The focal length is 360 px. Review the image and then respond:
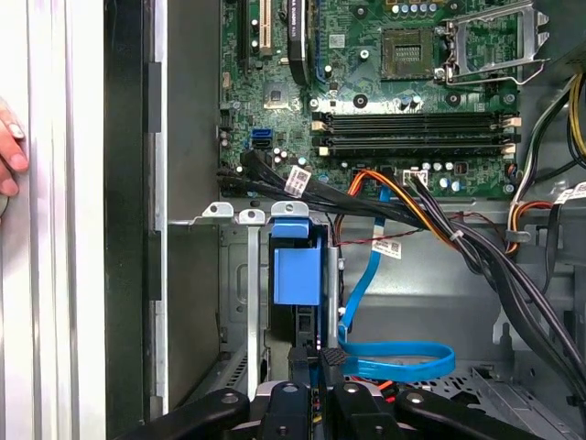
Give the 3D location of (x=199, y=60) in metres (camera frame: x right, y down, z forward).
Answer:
(-0.065, -0.116, 0.255)

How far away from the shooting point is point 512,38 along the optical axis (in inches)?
11.41

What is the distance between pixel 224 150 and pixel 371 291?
0.179 metres

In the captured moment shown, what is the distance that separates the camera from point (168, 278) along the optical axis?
0.170m

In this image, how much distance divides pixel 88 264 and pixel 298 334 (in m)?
0.272

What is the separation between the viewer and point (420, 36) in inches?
11.69

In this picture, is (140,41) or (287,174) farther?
(287,174)

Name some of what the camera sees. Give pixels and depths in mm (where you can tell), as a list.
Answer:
- blue cable (395, 357)
- disk (298, 267): 169 mm

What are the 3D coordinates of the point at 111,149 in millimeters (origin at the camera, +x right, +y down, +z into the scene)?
(-80, -34, 160)

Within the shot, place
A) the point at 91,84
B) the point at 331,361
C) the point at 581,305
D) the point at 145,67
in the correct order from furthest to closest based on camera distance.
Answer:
the point at 91,84 > the point at 581,305 > the point at 145,67 > the point at 331,361

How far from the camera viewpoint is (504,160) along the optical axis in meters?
0.293

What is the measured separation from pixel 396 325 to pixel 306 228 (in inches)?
7.82

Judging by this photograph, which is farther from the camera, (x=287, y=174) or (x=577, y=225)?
(x=287, y=174)

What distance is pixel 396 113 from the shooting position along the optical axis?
0.297 meters

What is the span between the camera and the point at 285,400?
101 millimetres

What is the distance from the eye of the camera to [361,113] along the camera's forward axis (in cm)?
30.4

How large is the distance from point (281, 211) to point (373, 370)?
0.270 ft

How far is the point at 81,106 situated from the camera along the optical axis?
353mm
